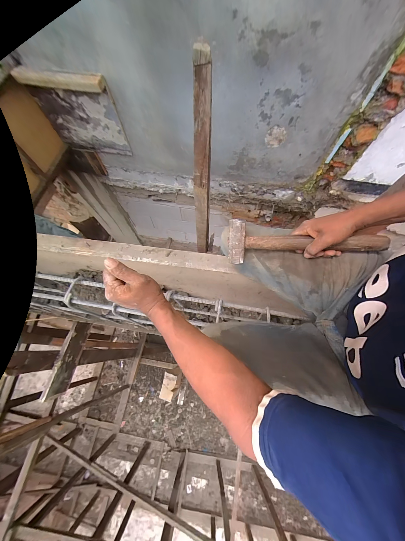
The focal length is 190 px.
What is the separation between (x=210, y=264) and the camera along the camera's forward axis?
536mm

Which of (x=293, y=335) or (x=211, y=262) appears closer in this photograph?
(x=293, y=335)

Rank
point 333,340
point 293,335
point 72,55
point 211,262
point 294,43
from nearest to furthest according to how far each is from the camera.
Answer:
point 333,340
point 293,335
point 211,262
point 294,43
point 72,55

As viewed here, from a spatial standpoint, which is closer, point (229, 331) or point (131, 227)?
point (229, 331)

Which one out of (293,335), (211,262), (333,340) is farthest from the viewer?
(211,262)

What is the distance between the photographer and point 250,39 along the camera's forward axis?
67.9cm

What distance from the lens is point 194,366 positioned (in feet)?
0.91

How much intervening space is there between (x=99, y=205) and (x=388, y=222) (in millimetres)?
2047

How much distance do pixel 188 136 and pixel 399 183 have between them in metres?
0.98

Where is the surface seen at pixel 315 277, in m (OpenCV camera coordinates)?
(0.241, 0.015, 0.411)

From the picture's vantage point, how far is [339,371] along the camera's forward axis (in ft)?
1.14

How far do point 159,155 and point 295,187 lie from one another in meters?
0.89

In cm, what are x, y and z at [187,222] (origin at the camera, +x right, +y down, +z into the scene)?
(-15.4, -47.2, 193.4)

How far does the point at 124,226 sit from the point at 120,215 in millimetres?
172

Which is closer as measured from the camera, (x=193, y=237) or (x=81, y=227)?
(x=81, y=227)

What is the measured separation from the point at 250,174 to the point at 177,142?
0.48 metres

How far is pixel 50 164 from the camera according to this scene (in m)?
1.12

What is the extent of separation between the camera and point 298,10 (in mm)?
624

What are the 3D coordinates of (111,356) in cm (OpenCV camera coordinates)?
(-59.9, 56.8, 127.4)

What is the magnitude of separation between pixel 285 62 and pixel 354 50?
0.742 feet

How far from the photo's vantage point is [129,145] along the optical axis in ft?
3.87

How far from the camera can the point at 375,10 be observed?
584 mm

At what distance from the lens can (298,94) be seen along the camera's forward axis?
0.81 metres
